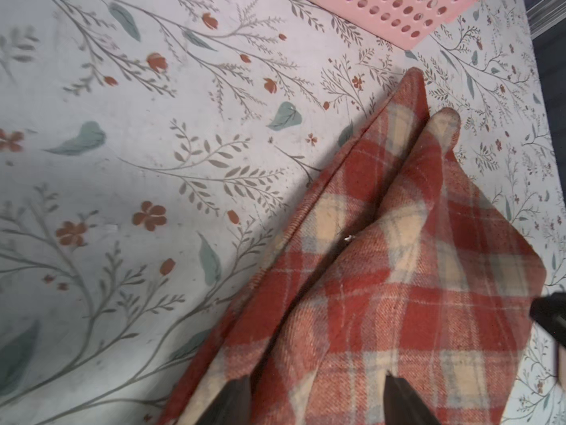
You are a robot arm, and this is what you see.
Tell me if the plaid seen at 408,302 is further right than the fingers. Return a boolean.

true

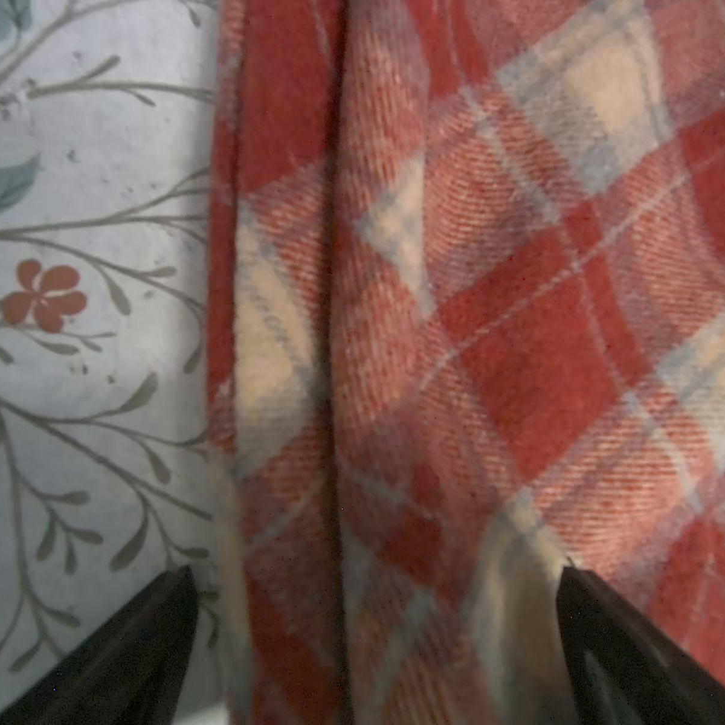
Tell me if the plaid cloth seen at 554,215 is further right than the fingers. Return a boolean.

true

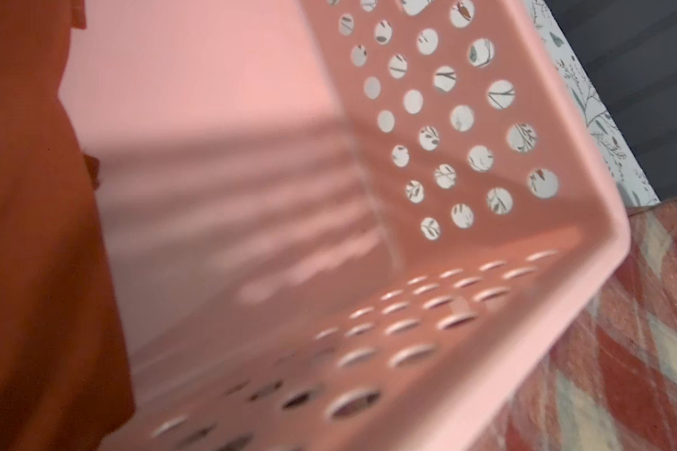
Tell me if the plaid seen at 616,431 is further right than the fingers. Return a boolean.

true

